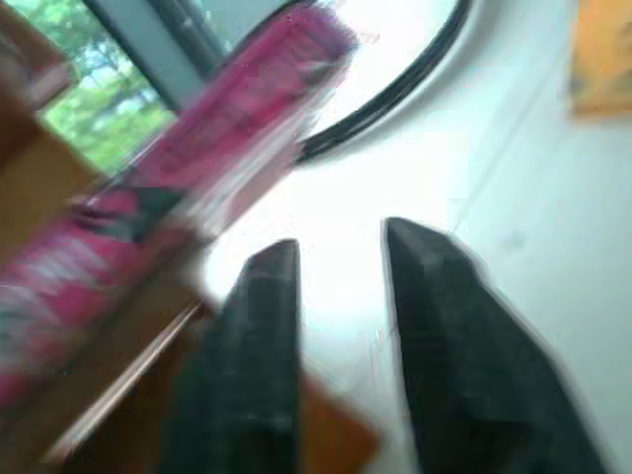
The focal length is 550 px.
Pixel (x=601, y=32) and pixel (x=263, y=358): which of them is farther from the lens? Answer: pixel (x=601, y=32)
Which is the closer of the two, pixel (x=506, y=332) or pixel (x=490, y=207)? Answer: pixel (x=506, y=332)
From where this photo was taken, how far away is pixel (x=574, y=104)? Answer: ~14.6 inches
